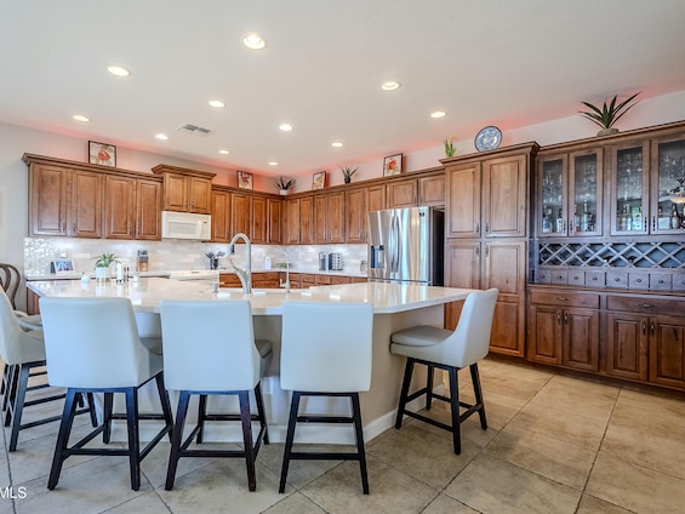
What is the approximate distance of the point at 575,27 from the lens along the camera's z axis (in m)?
2.42

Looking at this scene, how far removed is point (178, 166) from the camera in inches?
215

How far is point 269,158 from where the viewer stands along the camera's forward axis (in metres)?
5.59

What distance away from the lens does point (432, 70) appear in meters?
2.96

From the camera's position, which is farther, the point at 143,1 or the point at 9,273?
the point at 9,273

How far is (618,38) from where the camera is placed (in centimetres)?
255

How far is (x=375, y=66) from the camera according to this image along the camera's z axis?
9.40 feet

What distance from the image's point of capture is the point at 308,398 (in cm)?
217

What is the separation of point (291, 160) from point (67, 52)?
11.2 feet

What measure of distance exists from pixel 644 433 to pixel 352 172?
4796 mm

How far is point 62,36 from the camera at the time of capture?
241 cm

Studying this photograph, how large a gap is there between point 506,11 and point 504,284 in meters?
2.59

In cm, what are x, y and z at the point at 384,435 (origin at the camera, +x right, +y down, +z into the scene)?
(27, 115, 232)

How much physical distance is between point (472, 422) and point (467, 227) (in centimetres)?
235

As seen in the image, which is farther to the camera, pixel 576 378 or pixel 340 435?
pixel 576 378

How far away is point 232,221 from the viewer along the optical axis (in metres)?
6.06

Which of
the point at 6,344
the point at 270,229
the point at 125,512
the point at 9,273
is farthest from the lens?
the point at 270,229

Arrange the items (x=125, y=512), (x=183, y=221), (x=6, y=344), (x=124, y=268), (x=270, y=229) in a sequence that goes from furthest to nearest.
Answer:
(x=270, y=229), (x=183, y=221), (x=124, y=268), (x=6, y=344), (x=125, y=512)

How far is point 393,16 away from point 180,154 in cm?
421

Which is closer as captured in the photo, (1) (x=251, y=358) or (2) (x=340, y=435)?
(1) (x=251, y=358)

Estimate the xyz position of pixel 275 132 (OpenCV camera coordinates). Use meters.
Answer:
(-0.83, -1.53, 4.41)

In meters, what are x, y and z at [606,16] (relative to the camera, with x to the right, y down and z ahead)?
(1.64, -1.50, 2.32)

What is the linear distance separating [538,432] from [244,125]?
13.2ft
